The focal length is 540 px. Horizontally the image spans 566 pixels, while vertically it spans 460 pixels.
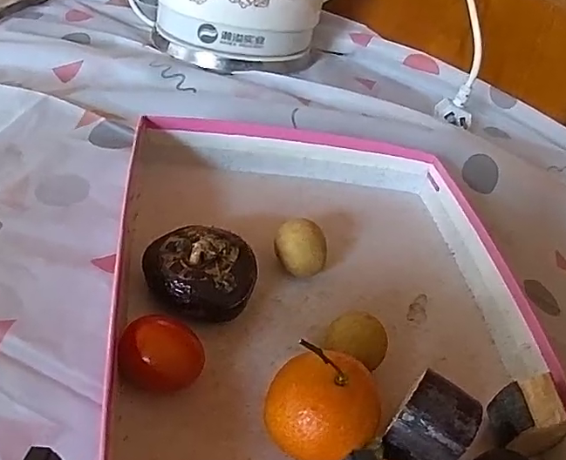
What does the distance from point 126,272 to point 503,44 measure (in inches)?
18.60

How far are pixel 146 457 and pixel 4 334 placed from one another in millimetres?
79

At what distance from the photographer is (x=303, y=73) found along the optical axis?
0.482 meters

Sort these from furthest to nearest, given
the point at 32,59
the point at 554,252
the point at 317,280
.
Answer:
the point at 32,59, the point at 554,252, the point at 317,280

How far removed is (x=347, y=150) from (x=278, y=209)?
0.211 ft

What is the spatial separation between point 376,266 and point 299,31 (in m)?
0.265

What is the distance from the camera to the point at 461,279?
0.948ft

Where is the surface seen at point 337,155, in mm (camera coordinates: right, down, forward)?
(34, -46, 326)

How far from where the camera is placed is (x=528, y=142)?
495 mm

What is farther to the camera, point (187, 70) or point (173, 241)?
point (187, 70)

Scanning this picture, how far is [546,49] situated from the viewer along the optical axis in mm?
492

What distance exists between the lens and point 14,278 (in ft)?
0.708

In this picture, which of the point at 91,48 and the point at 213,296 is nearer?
the point at 213,296

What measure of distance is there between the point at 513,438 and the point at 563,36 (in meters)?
0.453

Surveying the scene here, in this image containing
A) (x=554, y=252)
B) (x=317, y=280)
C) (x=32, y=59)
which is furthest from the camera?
(x=32, y=59)

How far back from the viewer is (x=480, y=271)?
0.909 feet

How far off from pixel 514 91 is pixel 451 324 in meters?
0.374

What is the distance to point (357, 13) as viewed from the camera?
54.6cm

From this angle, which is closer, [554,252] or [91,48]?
[554,252]

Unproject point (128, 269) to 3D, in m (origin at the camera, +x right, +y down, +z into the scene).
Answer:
(-0.066, 0.016, 0.224)

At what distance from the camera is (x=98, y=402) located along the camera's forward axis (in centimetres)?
17.8

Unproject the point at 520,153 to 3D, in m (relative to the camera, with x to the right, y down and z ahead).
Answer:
(0.226, -0.078, 0.474)

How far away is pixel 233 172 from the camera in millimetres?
313
